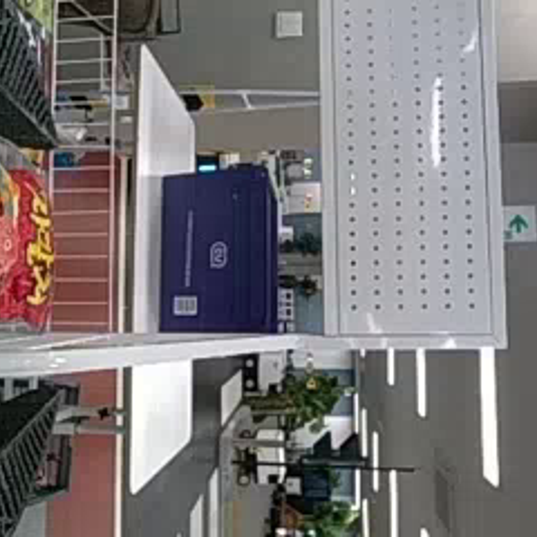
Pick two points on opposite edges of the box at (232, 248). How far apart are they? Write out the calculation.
True span ≈ 33.4 cm
Edge pixels: (163, 247), (275, 250)
Apparent span = sqrt((275 - 163)^2 + (250 - 247)^2) = 112 px
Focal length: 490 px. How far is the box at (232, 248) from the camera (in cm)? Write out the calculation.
Depth = focal length * true span / apparent span = 490 * 33.4 / 112 = 146.1 cm
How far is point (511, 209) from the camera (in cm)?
301.0
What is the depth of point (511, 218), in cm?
300.4
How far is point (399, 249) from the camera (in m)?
0.532
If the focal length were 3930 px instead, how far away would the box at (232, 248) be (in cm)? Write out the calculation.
Depth = focal length * true span / apparent span = 3930 * 33.4 / 112 = 1172.0 cm
